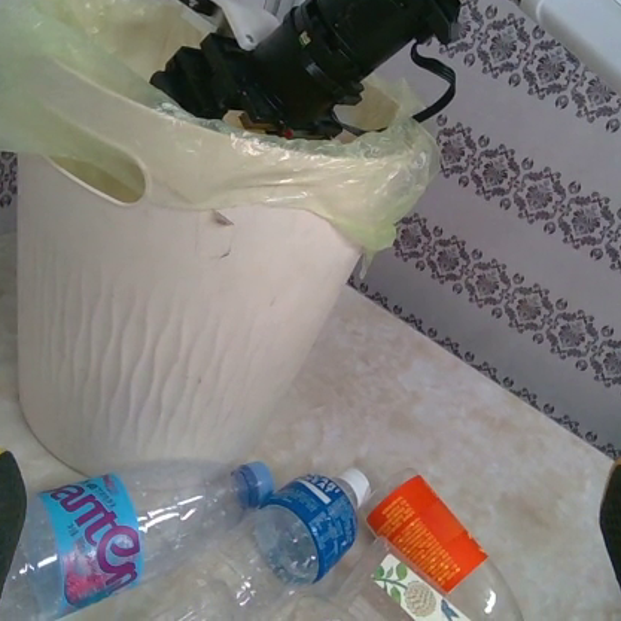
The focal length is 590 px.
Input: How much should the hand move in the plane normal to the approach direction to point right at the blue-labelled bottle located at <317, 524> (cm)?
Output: Shift 0.5 cm right and 25.6 cm down.
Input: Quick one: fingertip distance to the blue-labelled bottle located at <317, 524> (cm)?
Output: 33.1 cm, roughly.
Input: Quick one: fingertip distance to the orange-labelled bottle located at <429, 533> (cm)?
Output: 37.7 cm, roughly.
